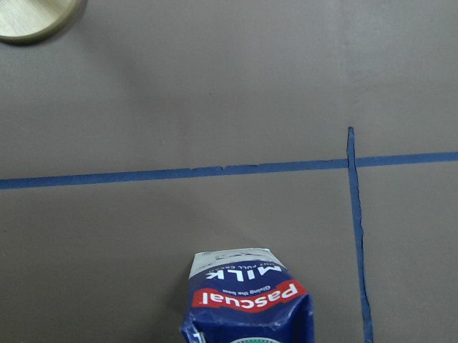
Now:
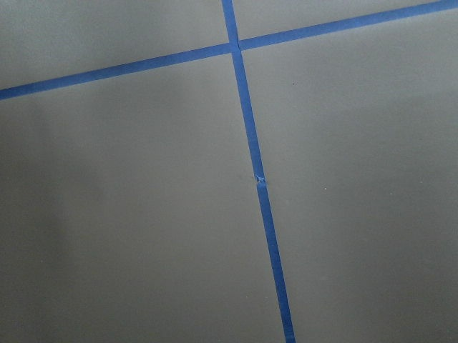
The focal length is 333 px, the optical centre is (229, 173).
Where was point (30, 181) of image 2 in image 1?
out of view
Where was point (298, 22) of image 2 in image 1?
[27, 172]
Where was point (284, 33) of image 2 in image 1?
[12, 180]
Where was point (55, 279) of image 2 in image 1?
out of view
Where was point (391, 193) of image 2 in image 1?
out of view
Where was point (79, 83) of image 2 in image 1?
out of view
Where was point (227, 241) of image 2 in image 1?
out of view
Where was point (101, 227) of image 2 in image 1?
out of view
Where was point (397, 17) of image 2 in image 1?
[120, 180]
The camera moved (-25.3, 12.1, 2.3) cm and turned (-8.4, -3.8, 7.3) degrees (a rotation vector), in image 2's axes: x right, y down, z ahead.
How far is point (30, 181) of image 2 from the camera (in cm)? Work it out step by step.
Match in image 1: out of view, so can't triangulate
Estimated depth ≈ 34.9 cm
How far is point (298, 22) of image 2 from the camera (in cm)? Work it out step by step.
Match in image 1: (27, 172)
Lens distortion: small
Corrected for the turn = (27, 172) rotated by (8.4, 3.8, -7.3) degrees = (53, 148)
Parallax in x = 53 - 298 = -245 px
Pixels from centre = 53 - 229 = -176 px
Depth = (focal length × move right - pixels from centre × move ahead) / parallax = (333 × (-25.3) - (-176) × 2.3) / (-245) = (-8424.9 - (-404.8)) / (-245) = -8020.1 / (-245) = 32.7 cm
